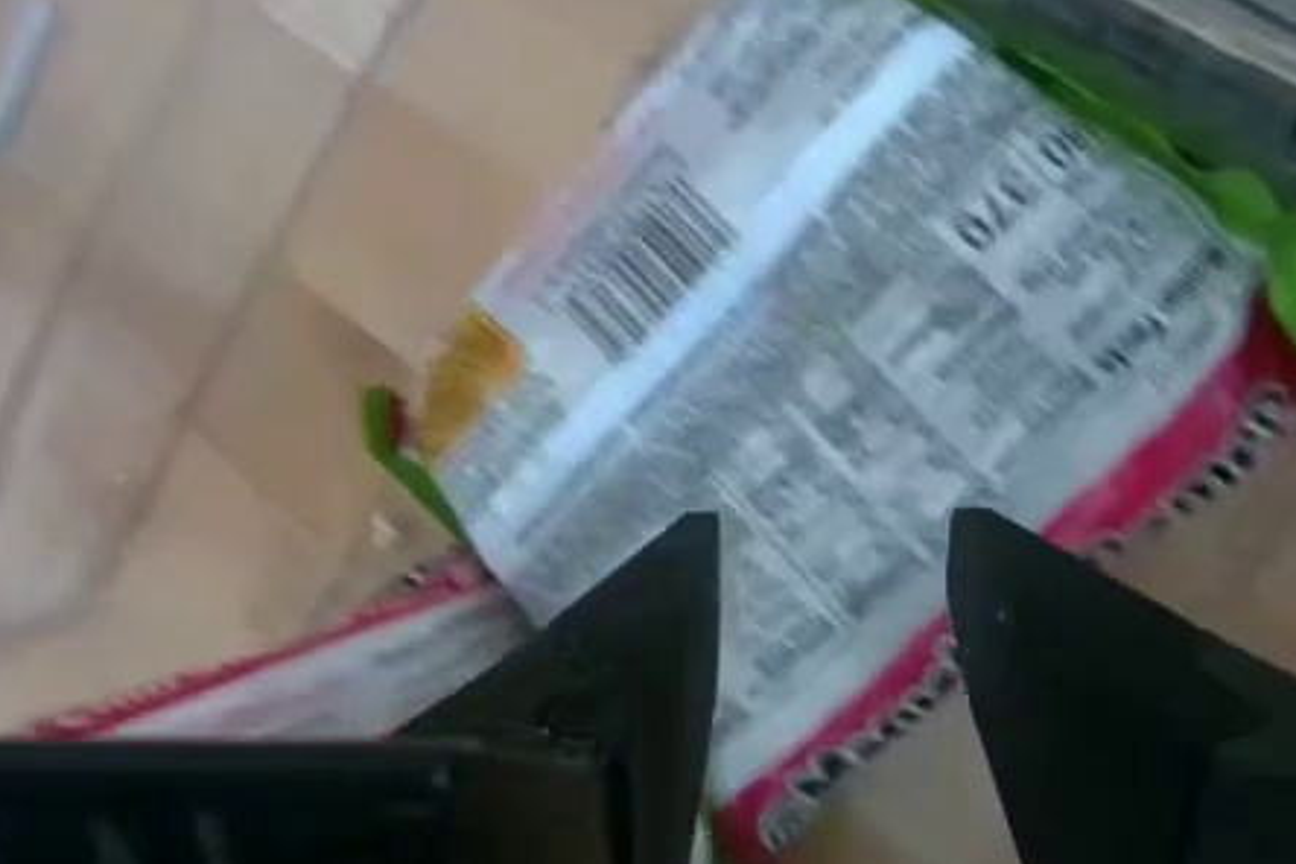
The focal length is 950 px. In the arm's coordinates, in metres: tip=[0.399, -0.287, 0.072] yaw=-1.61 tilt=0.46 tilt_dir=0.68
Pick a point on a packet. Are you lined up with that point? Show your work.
Packet: at (874, 307)
Where the gripper would land: (909, 481)
Offset right in the image ≈ -0.002 m
Offset up in the image ≈ 0.030 m
Image right, in the arm's axes = (cos(yaw), sin(yaw)) = (cos(-1.61), sin(-1.61)) = (-0.039, -0.999)
Image up, in the arm's axes = (-sin(yaw), cos(yaw)) = (0.999, -0.039)
Move = offset right · image right + offset up · image up = -0.002 · (-0.039, -0.999) + 0.030 · (0.999, -0.039) = (0.030, 0.001) m
New position = tip + move = (0.399, -0.287) + (0.030, 0.001) = (0.429, -0.286) m
Distance to move = √(0.030² + 0.001²) = 0.030 m
Lined up (within 0.02 m)? 0.030 ≥ 0.02, so no
